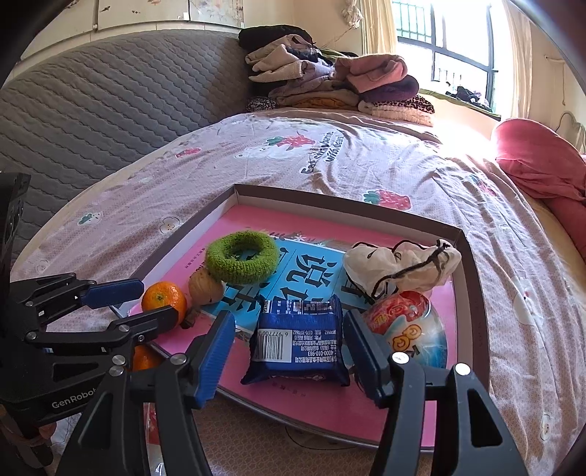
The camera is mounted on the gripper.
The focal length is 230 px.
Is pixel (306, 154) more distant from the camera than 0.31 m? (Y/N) Y
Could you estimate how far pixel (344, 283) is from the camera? 19.8 cm
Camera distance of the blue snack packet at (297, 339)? 13.6 cm
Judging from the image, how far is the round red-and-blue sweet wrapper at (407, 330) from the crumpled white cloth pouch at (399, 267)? 3.8 cm
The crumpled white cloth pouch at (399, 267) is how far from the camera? 12.5 cm
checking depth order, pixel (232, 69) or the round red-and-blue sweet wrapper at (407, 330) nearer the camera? The round red-and-blue sweet wrapper at (407, 330)
